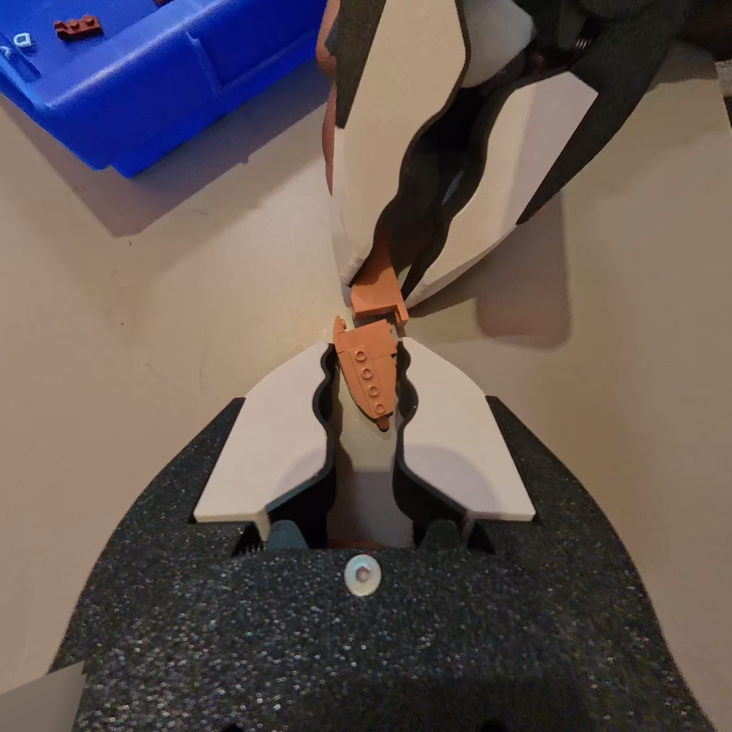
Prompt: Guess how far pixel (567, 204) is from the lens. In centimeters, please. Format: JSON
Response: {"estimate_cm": 16.8}

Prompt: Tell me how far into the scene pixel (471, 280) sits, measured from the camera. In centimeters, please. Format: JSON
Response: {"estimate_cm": 15.8}

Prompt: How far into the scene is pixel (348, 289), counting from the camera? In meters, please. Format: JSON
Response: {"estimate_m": 0.154}

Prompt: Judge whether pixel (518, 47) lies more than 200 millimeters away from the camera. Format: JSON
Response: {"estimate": false}

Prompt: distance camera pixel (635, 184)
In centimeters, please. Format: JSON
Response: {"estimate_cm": 17.2}

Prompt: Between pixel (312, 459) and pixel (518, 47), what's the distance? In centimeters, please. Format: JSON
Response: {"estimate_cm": 14.5}

